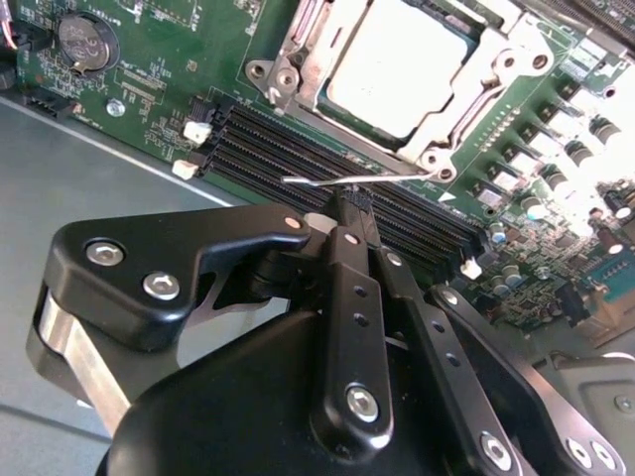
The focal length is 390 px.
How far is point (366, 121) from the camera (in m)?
0.161
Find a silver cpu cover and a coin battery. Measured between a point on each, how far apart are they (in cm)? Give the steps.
Silver cpu cover: at (481, 83), depth ≈ 15.0 cm
Coin battery: at (82, 42), depth ≈ 15.6 cm
Offset in the image plane ≈ 15.8 cm
Depth offset = 15.6 - 15.0 = 0.6 cm
Total distance = sqrt(offset in the image plane^2 + depth offset^2) = sqrt(15.8^2 + 0.6^2) = 15.8 cm
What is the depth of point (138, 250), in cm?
7.8
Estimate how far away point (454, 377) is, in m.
0.078
